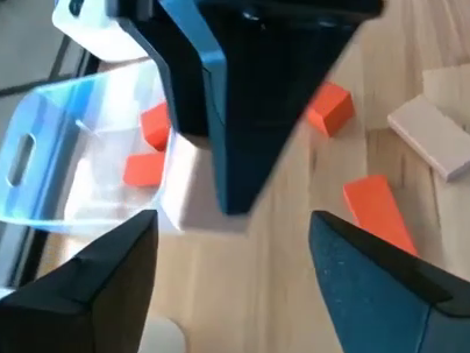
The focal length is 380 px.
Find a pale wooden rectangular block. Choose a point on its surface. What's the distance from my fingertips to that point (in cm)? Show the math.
Where the fingertips would meet: at (241, 230), depth ≈ 11.0 cm
Pale wooden rectangular block: at (427, 129), depth ≈ 26.4 cm
Ahead = object depth − fingertip depth = 26.4 − 11.0 = 15.4 cm
Right of the fingertips ≈ 14.6 cm
Down from the fingertips ≈ -4.3 cm
Straight-line distance = √(ahead² + right² + down²) = √(15.4² + 14.6² + (-4.3)²) = 21.7 cm
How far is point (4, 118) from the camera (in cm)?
215.9
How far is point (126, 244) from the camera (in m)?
0.08
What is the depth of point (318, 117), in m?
0.29
